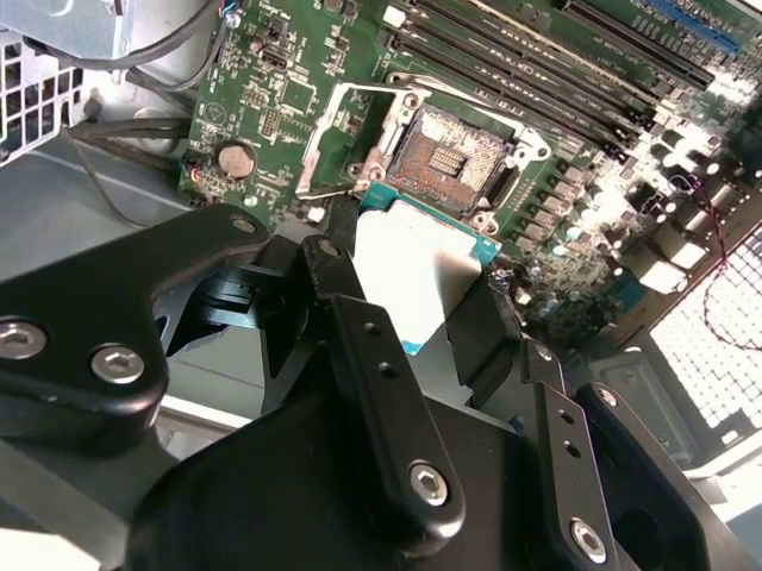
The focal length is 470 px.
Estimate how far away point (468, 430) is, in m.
0.084
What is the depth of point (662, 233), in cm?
29.1
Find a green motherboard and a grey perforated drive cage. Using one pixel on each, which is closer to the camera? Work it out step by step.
Green motherboard: pixel (554, 124), depth ≈ 26.1 cm
Grey perforated drive cage: pixel (43, 100), depth ≈ 23.3 cm
Depths: 23.3 < 26.1
Answer: grey perforated drive cage
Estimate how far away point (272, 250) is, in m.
0.112
